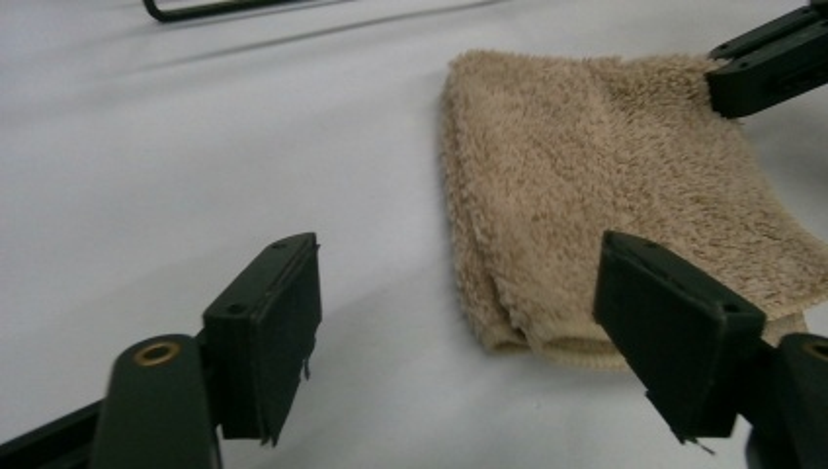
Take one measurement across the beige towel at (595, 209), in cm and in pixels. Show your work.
Real span ≈ 12.6 cm
Edges: (450, 209), (782, 209)
Apparent span = 782 − 450 = 332 px
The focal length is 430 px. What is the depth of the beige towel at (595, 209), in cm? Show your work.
Depth = focal length × real span / apparent span = 430 × 12.6 / 332 = 16.3 cm
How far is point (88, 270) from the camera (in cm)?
12.3
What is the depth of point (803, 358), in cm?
6.1
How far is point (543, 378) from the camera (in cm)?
13.4
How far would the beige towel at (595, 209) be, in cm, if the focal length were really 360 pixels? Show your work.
Depth = focal length × real span / apparent span = 360 × 12.6 / 332 = 13.7 cm
